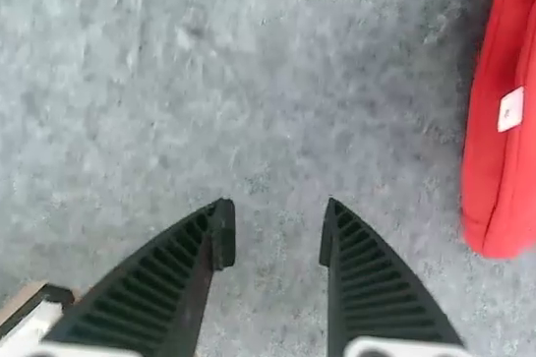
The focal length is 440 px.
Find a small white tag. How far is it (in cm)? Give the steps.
Pixel: (510, 108)
Edges: (509, 128), (511, 91)
Span in pixels = √((511 - 509)² + (128 - 91)²) = 37 px
Physical span ≈ 1.5 cm
Depth = focal length × physical span / span in pixels = 440 × 1.5 / 37 = 17.8 cm
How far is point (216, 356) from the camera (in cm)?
25.0
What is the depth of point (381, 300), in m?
0.092
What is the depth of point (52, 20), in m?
0.193
